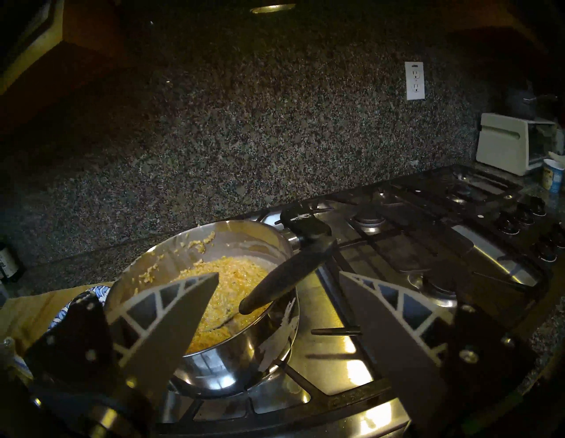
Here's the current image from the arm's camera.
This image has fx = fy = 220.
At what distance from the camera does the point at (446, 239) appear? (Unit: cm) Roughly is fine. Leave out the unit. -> 34
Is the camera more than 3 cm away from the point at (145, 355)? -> Yes.
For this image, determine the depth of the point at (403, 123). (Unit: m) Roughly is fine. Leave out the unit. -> 0.61
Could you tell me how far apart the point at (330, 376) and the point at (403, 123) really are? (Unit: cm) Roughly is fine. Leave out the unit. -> 69
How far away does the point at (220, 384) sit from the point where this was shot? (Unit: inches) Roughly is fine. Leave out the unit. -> 6
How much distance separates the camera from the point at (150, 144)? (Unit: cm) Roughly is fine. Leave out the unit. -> 52
